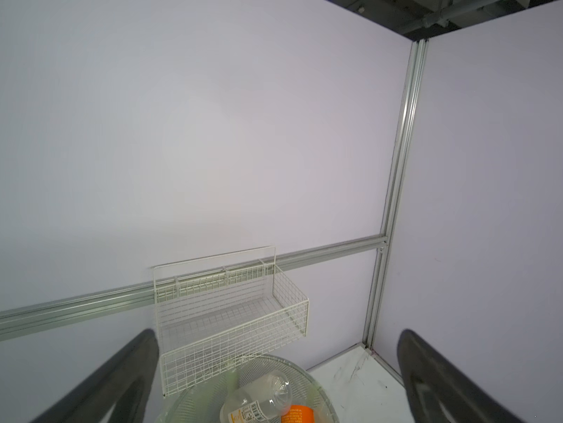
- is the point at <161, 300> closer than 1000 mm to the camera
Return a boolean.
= true
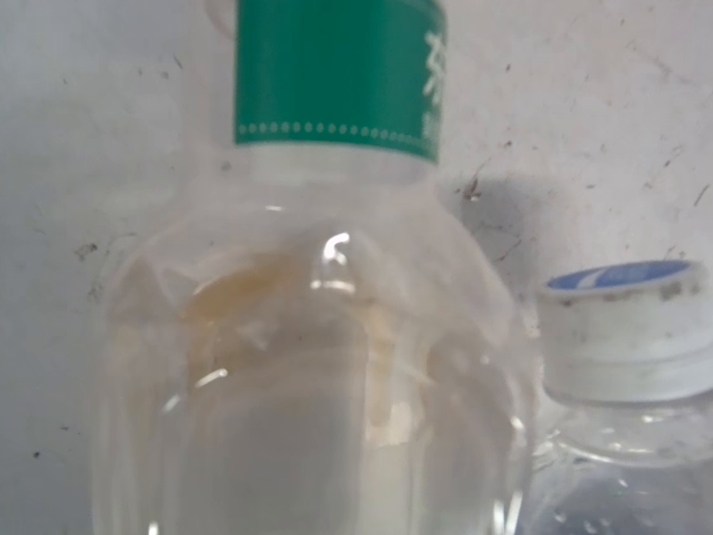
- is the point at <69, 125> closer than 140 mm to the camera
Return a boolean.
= true
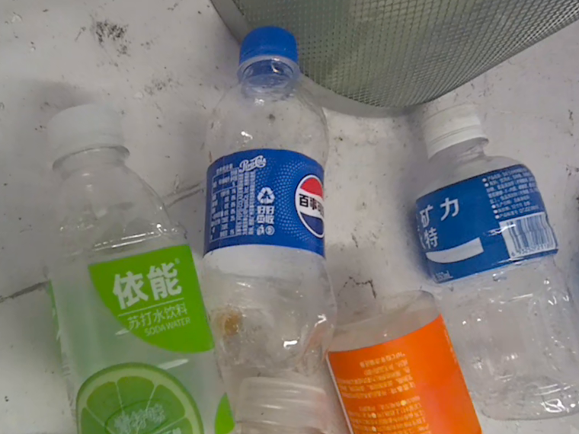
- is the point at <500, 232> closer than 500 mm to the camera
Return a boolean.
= true
